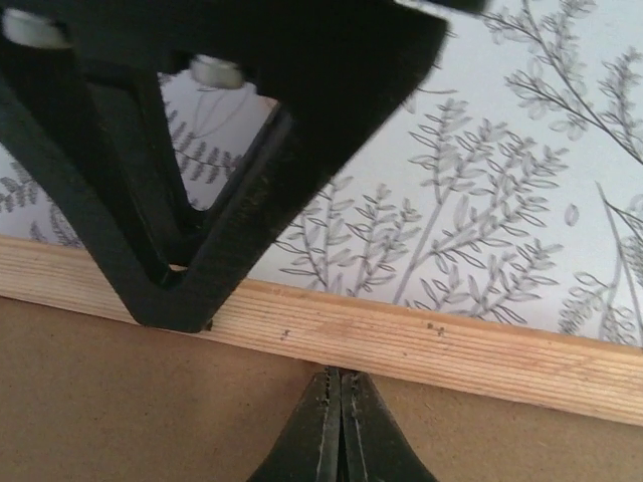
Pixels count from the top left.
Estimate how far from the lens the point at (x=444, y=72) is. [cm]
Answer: 13 cm
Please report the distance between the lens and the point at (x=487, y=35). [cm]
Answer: 13 cm
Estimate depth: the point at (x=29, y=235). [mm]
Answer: 136 mm
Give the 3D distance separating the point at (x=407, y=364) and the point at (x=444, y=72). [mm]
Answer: 87 mm
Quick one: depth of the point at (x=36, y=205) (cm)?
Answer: 14 cm
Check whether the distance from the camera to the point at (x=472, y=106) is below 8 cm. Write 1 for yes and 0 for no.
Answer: 0
